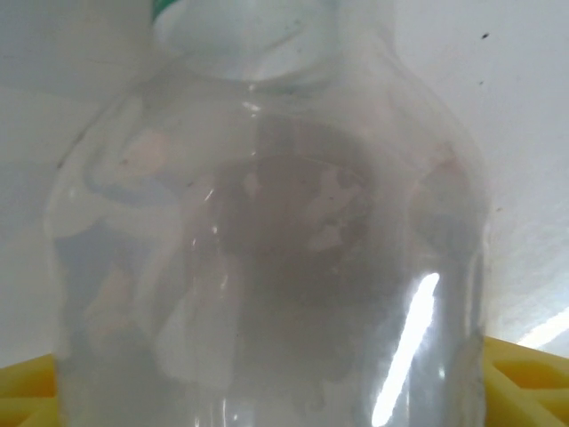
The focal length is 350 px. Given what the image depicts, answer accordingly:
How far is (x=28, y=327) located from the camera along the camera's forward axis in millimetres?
115

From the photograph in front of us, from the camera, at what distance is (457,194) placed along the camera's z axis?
0.090m

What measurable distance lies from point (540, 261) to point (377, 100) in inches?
2.28

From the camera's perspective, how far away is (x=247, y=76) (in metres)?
0.093

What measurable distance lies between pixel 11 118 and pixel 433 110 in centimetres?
12.0

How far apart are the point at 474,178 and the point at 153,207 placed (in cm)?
8.8

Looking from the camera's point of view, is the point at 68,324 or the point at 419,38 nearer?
the point at 419,38

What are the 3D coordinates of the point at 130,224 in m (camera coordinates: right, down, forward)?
(-0.046, 0.003, 0.104)

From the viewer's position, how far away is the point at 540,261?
8.7 centimetres

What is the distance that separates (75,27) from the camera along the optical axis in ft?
0.316

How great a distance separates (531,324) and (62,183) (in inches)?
5.42

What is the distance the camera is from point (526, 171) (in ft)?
0.277

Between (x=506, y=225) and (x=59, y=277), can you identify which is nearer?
(x=506, y=225)

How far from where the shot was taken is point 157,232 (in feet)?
0.340

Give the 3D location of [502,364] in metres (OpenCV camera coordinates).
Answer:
(0.044, 0.030, 0.070)

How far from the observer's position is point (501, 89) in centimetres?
8.2
